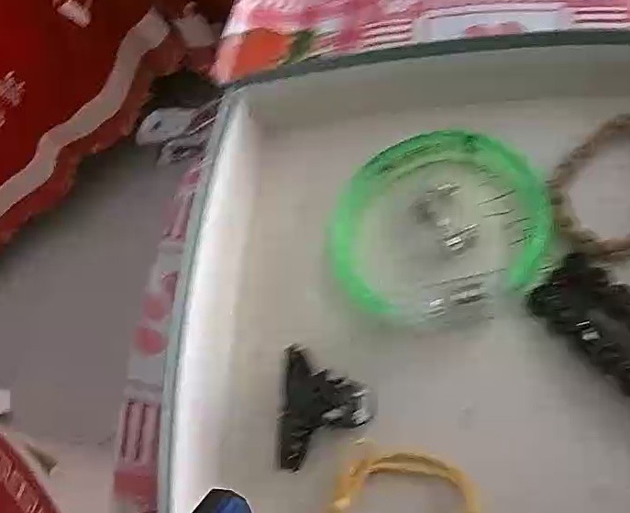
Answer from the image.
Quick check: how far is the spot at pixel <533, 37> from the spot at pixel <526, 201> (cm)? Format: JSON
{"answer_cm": 6.4}
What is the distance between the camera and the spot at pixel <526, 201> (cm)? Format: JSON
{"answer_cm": 19.1}
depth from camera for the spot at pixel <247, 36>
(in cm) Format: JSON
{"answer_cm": 29.7}
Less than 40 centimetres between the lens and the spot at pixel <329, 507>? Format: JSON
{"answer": true}
